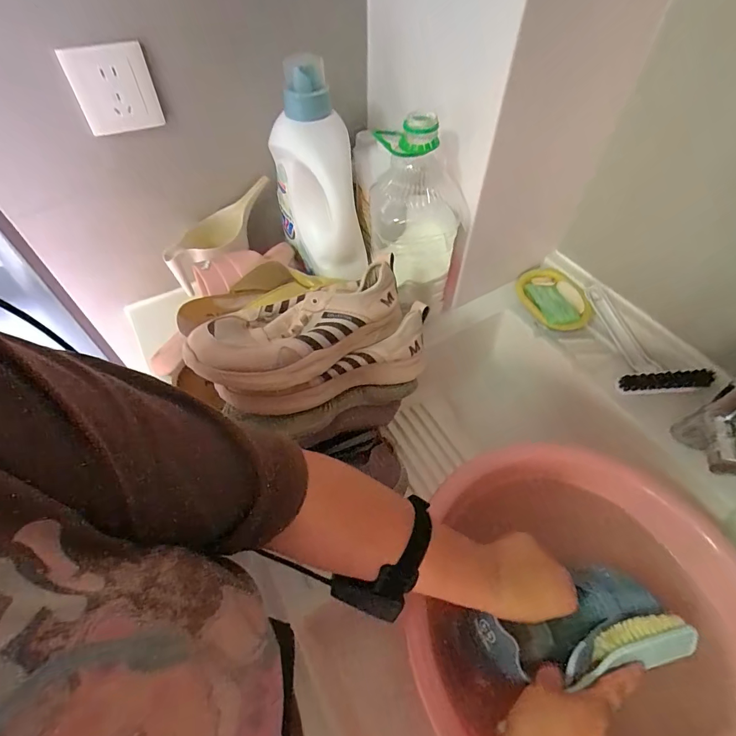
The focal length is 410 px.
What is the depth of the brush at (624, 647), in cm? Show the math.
Opposite edges: (564, 671), (698, 633)
Actual size parallel to the image plane: about 14.1 cm
Size in the image = sqrt((698 - 564)^2 + (671 - 633)^2) = 139 px
Depth = focal length * actual size / size in the image = 410 * 14.1 / 139 = 41.6 cm
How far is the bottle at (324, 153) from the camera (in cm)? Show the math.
Opposite edges: (297, 54), (338, 279)
Actual size parallel to the image plane: about 32.8 cm
Size in the image = sqrt((338 - 297)^2 + (279 - 54)^2) = 229 px
Depth = focal length * actual size / size in the image = 410 * 32.8 / 229 = 58.7 cm
